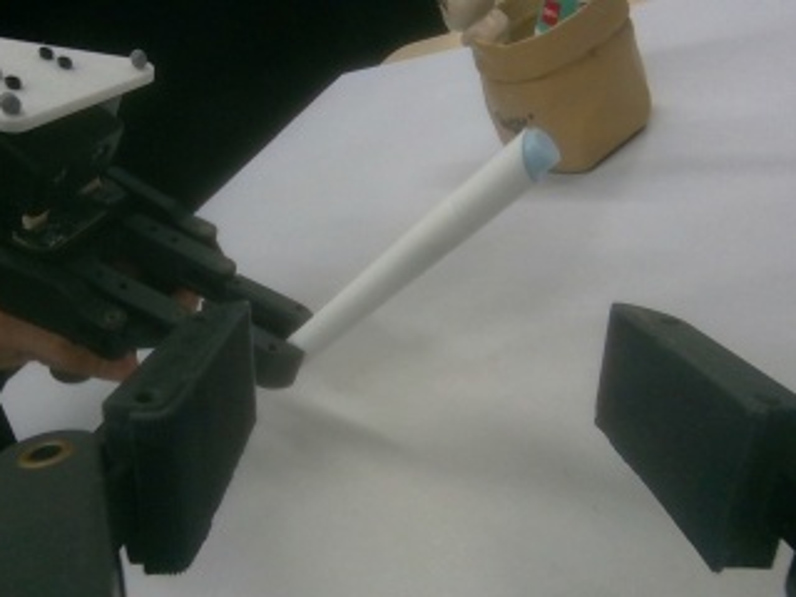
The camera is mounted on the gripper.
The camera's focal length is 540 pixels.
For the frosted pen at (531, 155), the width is 0.012 m.
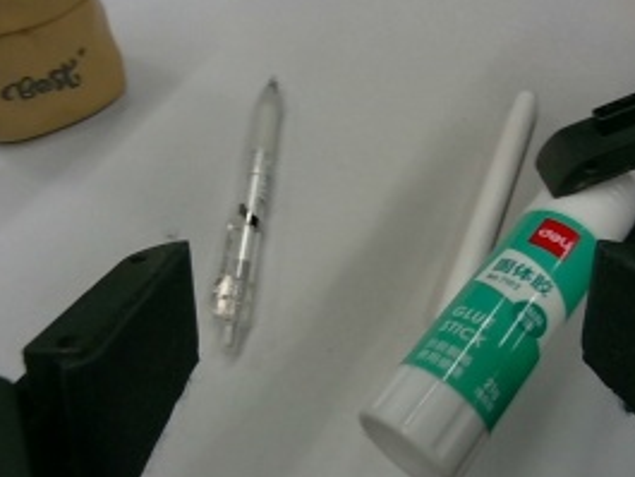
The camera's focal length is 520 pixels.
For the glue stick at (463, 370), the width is 0.021 m.
